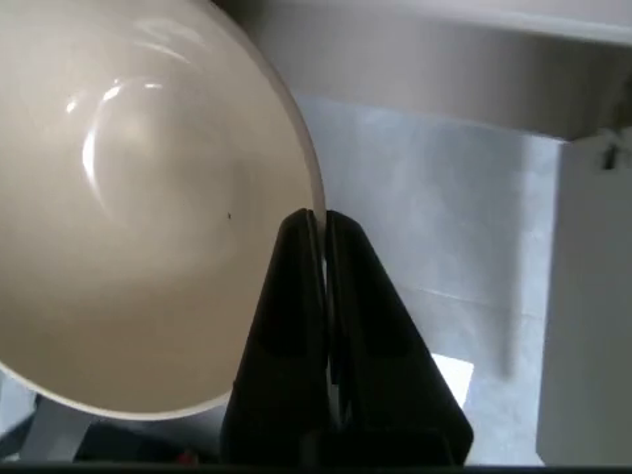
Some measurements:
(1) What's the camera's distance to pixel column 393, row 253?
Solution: approximately 70.7 centimeters
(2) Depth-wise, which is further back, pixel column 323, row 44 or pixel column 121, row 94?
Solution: pixel column 323, row 44
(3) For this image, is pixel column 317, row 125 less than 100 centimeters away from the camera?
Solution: yes
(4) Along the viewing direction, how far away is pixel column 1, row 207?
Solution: approximately 16.6 centimeters
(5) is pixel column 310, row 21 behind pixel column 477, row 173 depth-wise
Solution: no
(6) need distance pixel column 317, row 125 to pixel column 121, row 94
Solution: approximately 55.6 centimeters
